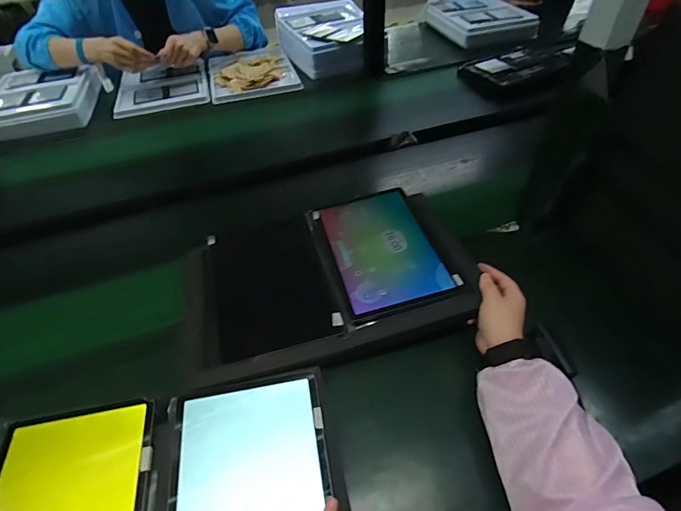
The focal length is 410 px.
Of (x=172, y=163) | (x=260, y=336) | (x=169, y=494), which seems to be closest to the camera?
(x=169, y=494)

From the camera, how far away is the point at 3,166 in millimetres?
866

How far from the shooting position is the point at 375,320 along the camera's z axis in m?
0.559

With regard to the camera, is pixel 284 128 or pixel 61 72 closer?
pixel 284 128

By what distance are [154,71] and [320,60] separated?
1.675 ft

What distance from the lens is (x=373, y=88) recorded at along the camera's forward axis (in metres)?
1.100

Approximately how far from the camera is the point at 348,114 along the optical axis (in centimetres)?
103.7

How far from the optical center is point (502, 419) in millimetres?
446

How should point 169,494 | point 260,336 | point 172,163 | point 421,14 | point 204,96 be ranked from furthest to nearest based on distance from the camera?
point 421,14 > point 204,96 > point 172,163 > point 260,336 > point 169,494

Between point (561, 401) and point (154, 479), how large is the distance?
1.449ft

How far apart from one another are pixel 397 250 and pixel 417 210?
0.100 metres

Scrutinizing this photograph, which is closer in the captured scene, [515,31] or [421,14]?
[515,31]

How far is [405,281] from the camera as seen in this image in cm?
58.9

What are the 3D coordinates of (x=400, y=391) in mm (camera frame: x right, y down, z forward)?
(75, 171, 516)

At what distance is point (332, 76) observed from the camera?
1.150 meters

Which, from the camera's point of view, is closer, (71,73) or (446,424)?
(446,424)

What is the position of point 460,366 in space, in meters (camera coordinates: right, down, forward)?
(0.153, 0.142, 0.522)

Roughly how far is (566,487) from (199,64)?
1.359 meters

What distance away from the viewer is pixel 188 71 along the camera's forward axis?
124.7cm

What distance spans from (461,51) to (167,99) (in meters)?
0.932

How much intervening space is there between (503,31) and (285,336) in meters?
1.228

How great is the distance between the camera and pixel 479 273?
574mm

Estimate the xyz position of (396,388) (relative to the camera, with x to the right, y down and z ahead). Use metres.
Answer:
(0.071, 0.169, 0.518)
